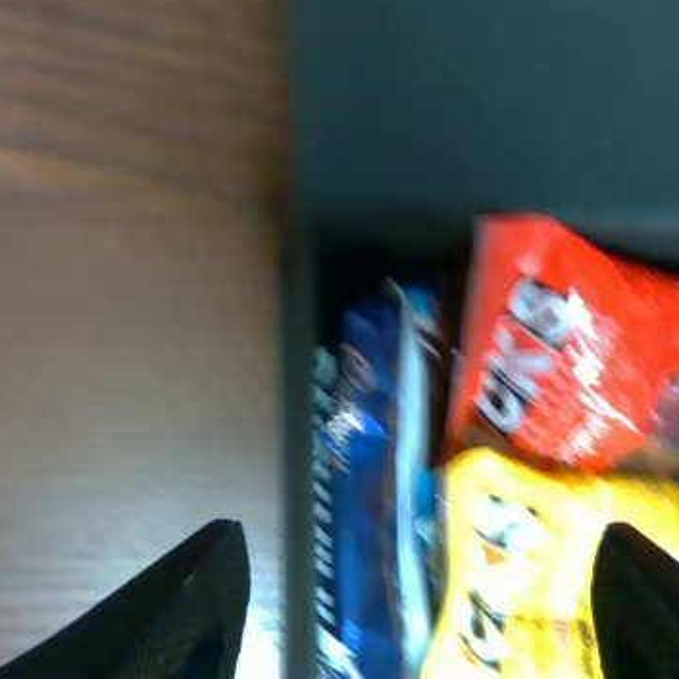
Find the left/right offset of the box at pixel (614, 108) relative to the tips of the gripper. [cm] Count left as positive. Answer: -6.3
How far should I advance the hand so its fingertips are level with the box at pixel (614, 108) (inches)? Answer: 5.4
